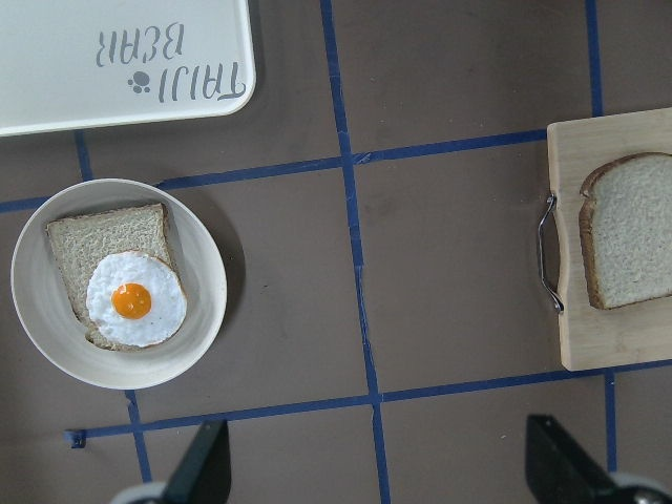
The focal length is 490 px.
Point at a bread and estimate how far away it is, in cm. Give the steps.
Pixel: (626, 210)
Opposite edges: (625, 158), (625, 305)
Size in pixels = 305 − 158 = 147 px
Actual size ≈ 13.4 cm
Distance from the camera = focal length × actual size / size in pixels = 490 × 13.4 / 147 = 44.7 cm
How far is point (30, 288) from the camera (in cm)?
45.9
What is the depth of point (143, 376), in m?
0.47
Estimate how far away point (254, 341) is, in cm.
48.3
